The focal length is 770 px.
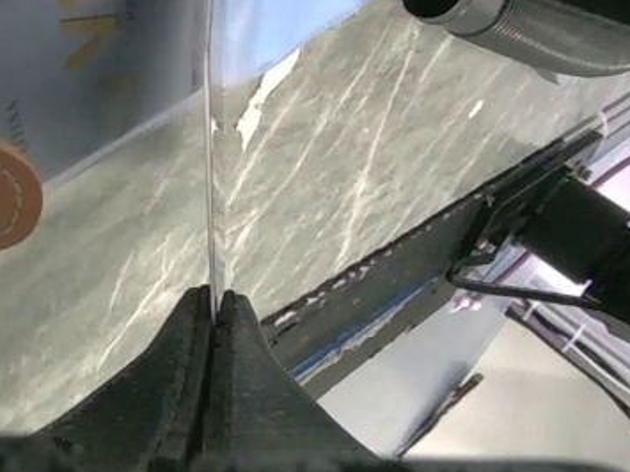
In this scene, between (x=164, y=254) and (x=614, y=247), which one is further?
(x=614, y=247)

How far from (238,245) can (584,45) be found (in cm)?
15.4

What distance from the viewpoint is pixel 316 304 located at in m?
0.358

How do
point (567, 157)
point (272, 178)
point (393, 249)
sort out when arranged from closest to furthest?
point (272, 178)
point (393, 249)
point (567, 157)

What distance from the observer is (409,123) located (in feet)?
1.004

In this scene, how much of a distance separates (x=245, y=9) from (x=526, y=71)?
25.5 cm

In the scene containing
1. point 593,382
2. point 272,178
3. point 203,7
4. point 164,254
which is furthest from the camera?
point 593,382

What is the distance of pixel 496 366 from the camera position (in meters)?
1.085

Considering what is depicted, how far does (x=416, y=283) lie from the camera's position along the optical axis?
482mm

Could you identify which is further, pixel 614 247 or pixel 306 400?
pixel 614 247

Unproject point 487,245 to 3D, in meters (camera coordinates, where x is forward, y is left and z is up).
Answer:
(0.517, -0.112, -0.006)

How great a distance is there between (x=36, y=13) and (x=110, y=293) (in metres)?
0.108

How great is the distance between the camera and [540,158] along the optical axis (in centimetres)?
53.6

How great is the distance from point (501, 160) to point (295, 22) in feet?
0.980

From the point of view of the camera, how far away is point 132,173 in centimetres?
18.5

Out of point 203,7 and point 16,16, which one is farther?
point 203,7

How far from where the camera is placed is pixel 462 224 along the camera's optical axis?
1.581 ft

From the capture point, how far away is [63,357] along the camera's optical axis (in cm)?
21.3

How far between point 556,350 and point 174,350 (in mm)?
873

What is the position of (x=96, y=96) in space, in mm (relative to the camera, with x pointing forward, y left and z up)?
(145, 42, 27)

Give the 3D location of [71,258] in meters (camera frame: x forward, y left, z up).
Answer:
(0.187, 0.061, -0.006)

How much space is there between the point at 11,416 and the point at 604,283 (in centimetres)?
42.3

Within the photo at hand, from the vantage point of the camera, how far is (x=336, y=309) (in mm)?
389
